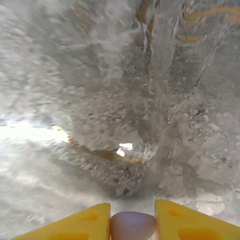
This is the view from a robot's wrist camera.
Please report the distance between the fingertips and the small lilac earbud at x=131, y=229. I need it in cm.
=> Around 0.8 centimeters.
